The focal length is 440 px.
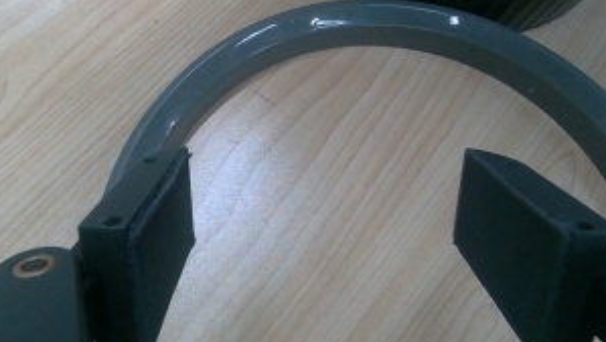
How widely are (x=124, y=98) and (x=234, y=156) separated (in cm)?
6.2

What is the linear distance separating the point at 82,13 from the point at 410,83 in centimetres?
17.5

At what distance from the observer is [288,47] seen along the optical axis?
21.8cm

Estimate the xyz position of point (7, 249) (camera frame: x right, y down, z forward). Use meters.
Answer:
(-0.124, 0.033, 0.179)

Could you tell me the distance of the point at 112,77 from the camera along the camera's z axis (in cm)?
21.1

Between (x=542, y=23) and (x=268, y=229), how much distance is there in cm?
18.8

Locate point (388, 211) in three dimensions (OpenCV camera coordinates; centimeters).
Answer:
(3.8, 1.8, 20.2)

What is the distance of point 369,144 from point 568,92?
0.099 m

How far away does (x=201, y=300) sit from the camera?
0.591ft

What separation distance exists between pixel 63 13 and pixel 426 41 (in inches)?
7.44

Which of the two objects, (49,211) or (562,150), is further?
(562,150)

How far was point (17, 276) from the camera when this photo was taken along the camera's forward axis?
66 millimetres

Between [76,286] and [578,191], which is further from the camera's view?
[578,191]

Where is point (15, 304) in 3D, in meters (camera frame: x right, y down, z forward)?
(-0.041, 0.019, 0.060)

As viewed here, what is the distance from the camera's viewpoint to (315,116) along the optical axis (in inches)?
8.45

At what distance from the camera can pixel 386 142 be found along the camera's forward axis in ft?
0.701

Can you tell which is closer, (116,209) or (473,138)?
(116,209)

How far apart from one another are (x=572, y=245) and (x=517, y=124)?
0.559 ft

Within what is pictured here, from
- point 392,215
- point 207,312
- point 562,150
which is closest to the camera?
point 207,312

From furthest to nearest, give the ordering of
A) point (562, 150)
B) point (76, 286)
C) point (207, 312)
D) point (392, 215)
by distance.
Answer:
point (562, 150) → point (392, 215) → point (207, 312) → point (76, 286)

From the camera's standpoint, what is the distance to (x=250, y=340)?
0.177 metres

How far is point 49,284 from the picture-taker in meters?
0.064

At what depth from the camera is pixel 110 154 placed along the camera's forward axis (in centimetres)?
19.8
